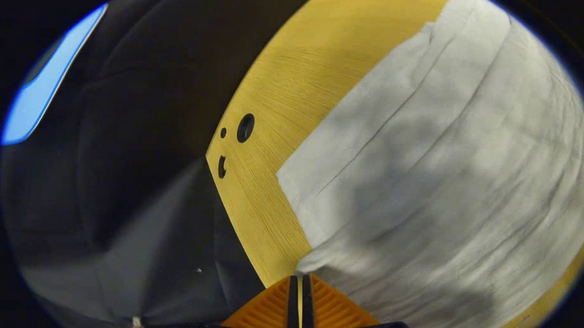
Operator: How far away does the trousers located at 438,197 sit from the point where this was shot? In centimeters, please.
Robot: That's 11.5 centimeters.
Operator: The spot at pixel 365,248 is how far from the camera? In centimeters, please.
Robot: 13.8 centimeters.
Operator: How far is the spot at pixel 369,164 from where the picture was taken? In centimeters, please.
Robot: 16.0 centimeters or so.
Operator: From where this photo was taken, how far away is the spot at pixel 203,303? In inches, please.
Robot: Estimated at 14.1 inches.
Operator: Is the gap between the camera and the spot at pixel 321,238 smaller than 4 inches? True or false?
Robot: false
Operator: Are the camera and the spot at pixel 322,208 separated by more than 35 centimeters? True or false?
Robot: false
